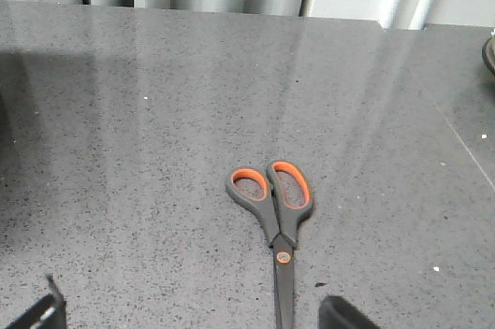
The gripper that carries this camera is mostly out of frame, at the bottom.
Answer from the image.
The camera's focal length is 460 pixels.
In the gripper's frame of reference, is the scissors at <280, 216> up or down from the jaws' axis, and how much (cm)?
down by 8cm

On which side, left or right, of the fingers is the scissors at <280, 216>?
right

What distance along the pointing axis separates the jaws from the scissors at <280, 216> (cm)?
25cm

